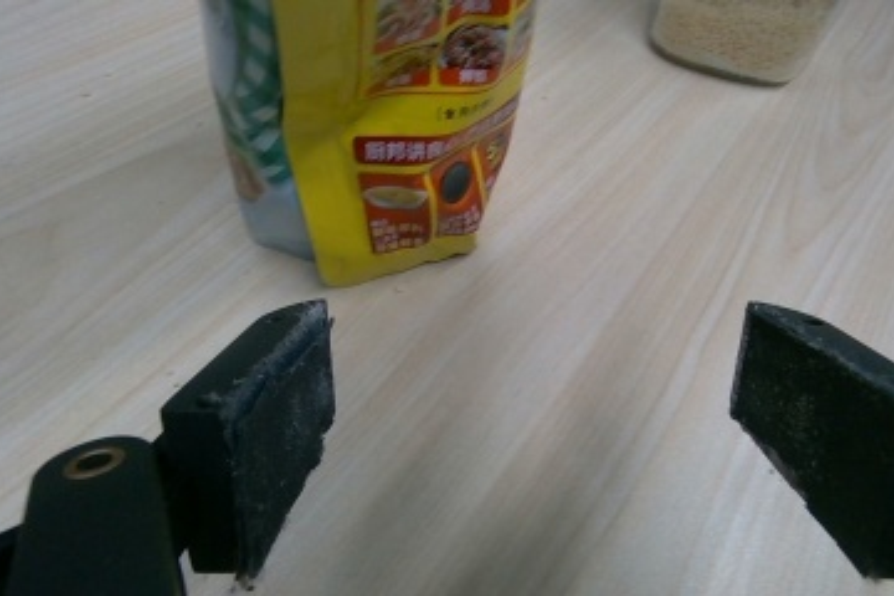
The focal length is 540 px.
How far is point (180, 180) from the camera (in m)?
0.171
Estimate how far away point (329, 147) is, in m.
0.117
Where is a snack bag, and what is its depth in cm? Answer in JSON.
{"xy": [386, 117], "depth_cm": 11.5}
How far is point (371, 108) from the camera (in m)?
0.113
